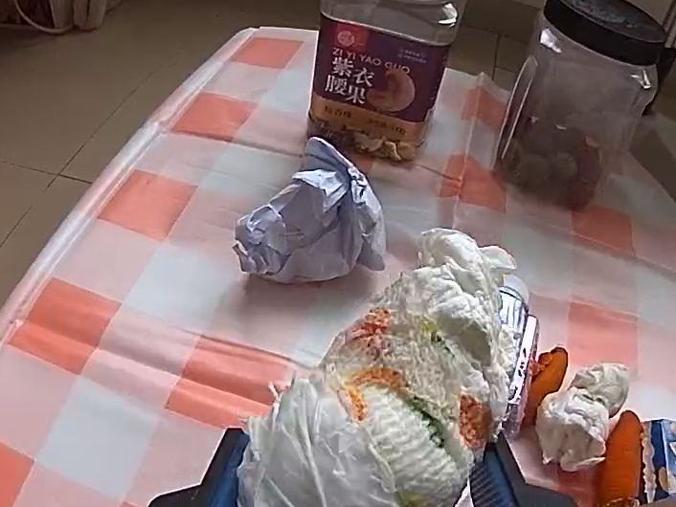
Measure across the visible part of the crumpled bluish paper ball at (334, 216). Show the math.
Real size ≈ 8.4 cm
Opposite edges: (277, 283), (367, 179)
Apparent size = √((367 − 277)² + (283 − 179)²) = 138 px
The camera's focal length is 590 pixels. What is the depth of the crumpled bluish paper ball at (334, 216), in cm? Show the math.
Distance from the camera = focal length × real size / apparent size = 590 × 8.4 / 138 = 35.9 cm
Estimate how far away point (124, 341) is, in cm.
32.5
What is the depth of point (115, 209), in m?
0.386
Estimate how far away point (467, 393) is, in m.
0.106
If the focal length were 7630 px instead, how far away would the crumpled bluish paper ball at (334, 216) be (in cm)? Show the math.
Distance from the camera = focal length × real size / apparent size = 7630 × 8.4 / 138 = 464.4 cm
